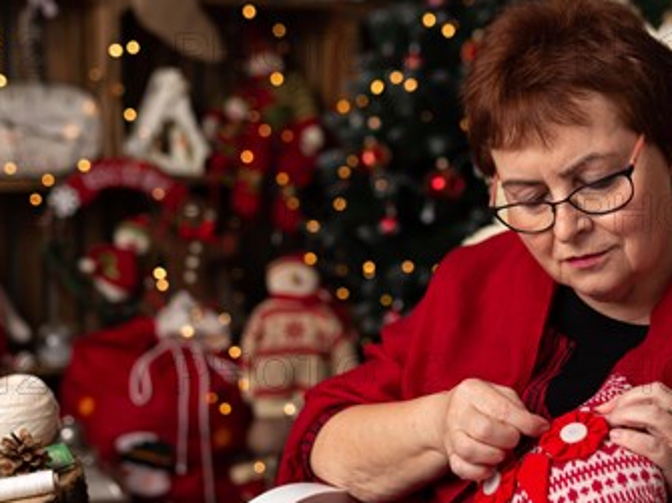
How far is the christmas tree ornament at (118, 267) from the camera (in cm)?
311.2
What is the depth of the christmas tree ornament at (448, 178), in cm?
296.1
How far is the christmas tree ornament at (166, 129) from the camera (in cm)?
328.1
